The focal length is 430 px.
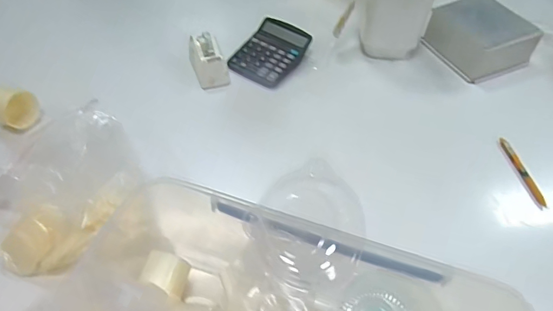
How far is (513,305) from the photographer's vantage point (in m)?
0.42

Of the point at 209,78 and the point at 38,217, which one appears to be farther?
the point at 209,78

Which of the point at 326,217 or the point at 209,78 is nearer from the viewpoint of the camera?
the point at 326,217

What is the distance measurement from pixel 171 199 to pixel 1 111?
1.075 ft

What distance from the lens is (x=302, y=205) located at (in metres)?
0.41

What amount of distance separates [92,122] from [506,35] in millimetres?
767

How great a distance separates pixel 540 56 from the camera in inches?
35.91

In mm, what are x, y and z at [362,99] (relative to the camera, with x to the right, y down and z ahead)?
(170, -110, 847)

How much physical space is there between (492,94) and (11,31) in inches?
37.96

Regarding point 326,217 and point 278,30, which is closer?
point 326,217

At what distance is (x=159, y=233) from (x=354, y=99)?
1.547ft

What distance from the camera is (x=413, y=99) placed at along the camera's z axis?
2.796 ft

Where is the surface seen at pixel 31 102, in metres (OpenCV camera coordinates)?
(-0.397, -0.086, 0.693)

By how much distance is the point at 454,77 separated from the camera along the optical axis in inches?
33.86

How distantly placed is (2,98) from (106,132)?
174 millimetres

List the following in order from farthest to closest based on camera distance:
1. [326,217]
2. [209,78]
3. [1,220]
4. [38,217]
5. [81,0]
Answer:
[81,0] → [209,78] → [1,220] → [38,217] → [326,217]

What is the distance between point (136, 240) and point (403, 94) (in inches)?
22.79

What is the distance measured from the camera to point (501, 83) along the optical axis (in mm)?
845

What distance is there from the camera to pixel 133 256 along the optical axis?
537 mm

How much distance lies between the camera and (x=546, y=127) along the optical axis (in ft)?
2.71

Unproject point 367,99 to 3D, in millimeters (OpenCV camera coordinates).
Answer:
(180, -111, 848)

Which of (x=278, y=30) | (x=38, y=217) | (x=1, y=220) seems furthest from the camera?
(x=278, y=30)

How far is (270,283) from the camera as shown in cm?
41.9
